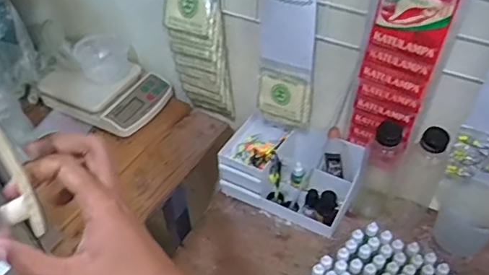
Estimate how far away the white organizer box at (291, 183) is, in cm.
93.1
